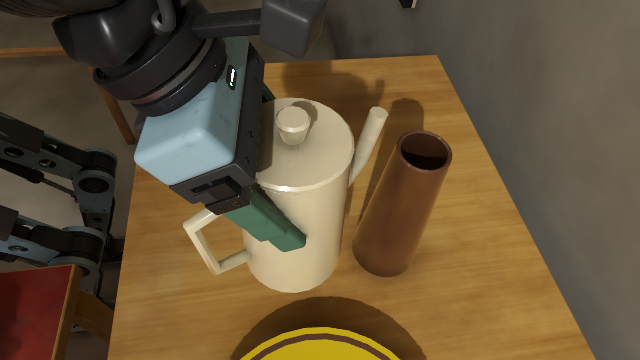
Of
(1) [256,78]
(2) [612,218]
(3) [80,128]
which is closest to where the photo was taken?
(1) [256,78]

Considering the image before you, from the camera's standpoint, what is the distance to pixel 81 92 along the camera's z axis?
1776 mm

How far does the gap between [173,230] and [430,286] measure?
0.342 meters

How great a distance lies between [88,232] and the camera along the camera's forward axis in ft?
2.817

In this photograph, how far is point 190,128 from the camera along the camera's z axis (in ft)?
0.624

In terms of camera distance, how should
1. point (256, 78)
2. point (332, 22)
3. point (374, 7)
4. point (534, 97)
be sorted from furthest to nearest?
point (332, 22) → point (374, 7) → point (534, 97) → point (256, 78)

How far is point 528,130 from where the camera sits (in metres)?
0.628

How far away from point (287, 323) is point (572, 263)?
16.53 inches

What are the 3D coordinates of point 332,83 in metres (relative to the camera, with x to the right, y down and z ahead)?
(0.023, -0.175, 0.706)

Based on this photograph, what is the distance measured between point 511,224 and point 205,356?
437 mm

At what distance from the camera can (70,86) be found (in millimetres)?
1795

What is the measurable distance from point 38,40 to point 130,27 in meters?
2.342

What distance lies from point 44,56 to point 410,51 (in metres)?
1.822

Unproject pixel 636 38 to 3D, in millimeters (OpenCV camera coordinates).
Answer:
(356, -159, 438)

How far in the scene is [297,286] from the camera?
36.6cm

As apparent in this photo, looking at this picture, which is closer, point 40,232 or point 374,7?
point 40,232

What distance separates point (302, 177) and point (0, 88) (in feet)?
6.970

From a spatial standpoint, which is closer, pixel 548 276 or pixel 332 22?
pixel 548 276

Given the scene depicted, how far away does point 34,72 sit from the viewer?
1.836 m

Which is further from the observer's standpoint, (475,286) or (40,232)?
(40,232)

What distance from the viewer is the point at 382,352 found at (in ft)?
1.320

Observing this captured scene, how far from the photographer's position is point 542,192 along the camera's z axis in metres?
0.610

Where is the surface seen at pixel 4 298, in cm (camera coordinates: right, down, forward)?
(-44.5, 16.7, 54.8)
